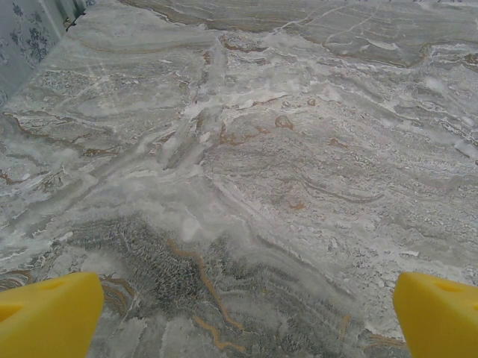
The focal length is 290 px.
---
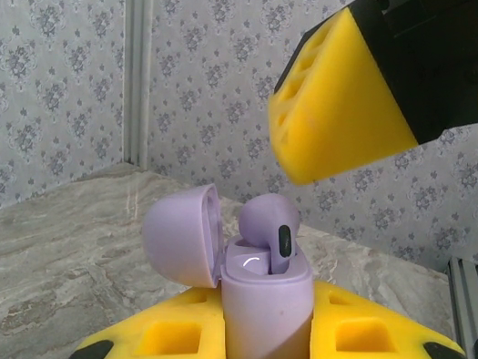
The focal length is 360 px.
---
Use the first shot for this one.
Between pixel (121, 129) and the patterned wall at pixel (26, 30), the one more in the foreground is pixel (121, 129).
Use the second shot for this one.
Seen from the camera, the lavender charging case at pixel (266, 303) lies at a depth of 6.6 cm.
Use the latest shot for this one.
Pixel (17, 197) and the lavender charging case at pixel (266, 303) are 71.6 cm apart.
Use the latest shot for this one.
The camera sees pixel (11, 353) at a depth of 37.7 cm.
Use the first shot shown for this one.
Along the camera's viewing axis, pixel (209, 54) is 28.5 cm out.
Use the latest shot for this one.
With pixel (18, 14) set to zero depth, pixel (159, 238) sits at -48.9 cm.
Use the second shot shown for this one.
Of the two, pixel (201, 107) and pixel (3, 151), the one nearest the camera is pixel (3, 151).
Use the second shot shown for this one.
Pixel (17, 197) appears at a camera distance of 65.7 cm.
